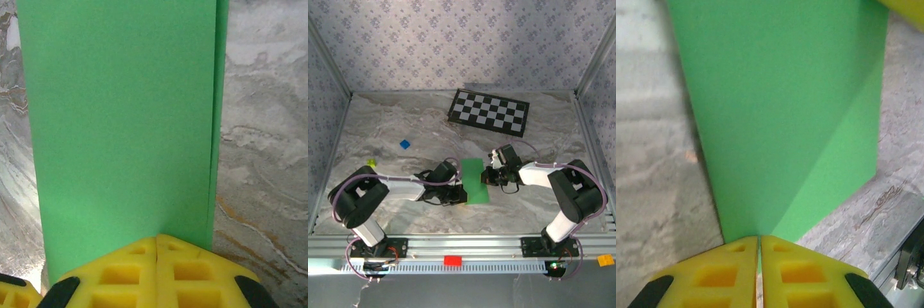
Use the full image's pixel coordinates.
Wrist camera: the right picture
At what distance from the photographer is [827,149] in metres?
0.109

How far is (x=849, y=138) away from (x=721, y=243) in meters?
0.075

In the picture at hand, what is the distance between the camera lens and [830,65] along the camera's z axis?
0.306ft

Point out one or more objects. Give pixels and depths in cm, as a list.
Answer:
- green paper sheet (783, 115): 8.4 cm

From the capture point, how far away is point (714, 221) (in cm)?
7.6

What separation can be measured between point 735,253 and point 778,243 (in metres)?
0.015

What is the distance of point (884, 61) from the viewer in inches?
4.71

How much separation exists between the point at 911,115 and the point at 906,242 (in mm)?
171

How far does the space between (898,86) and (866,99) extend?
1.34 inches

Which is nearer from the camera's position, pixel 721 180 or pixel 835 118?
pixel 721 180

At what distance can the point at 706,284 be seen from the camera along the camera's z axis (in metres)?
0.070

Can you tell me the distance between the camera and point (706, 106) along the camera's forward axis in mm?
62

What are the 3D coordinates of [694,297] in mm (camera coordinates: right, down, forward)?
(-18, 34, 58)

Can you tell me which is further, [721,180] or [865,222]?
[865,222]

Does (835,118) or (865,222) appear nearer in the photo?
(835,118)

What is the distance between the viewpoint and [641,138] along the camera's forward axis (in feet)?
0.176

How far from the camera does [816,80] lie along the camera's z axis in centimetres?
9.0

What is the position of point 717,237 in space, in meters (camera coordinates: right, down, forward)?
(-0.017, 0.026, 0.079)
